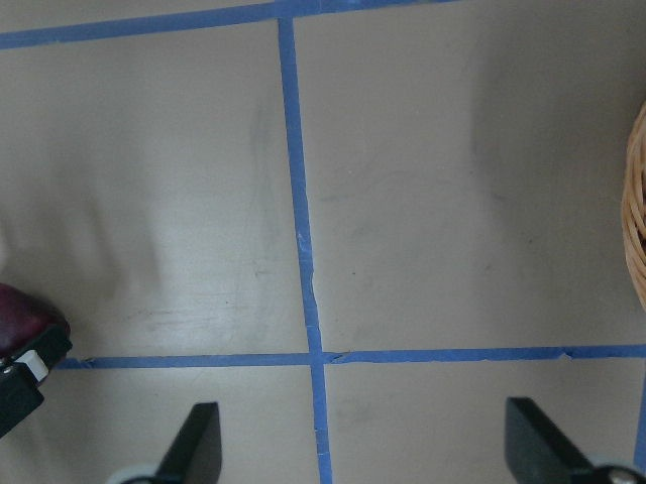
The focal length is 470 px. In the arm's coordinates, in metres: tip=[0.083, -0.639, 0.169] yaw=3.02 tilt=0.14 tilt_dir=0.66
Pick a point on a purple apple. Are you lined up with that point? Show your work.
Purple apple: pixel (25, 315)
Where the gripper would land: (366, 274)
Error right in the picture ≈ -0.248 m
Error up in the picture ≈ -0.028 m
Picture right, in the arm's axes = (cos(yaw), sin(yaw)) = (cos(3.02), sin(3.02)) = (-0.993, 0.121)
Picture up, in the arm's axes = (-sin(yaw), cos(yaw)) = (-0.121, -0.993)
Move = error right · picture right + error up · picture up = -0.248 · (-0.993, 0.121) + (-0.028) · (-0.121, -0.993) = (0.250, -0.002) m
Target = tip + move = (0.083, -0.639) + (0.250, -0.002) = (0.333, -0.641) m
Length of the move = √(0.250² + (-0.002)²) = 0.250 m
Lined up (within 0.02 m)? 0.250 ≥ 0.02, so no
